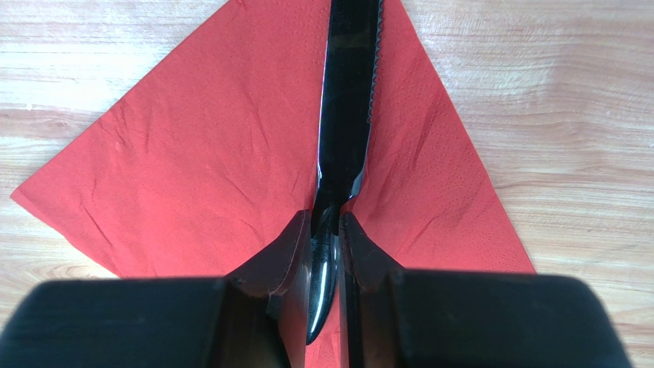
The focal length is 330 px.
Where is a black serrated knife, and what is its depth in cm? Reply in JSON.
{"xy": [355, 16], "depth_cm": 11.2}
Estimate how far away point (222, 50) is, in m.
0.124
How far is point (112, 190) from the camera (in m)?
0.159
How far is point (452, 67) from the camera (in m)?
0.121
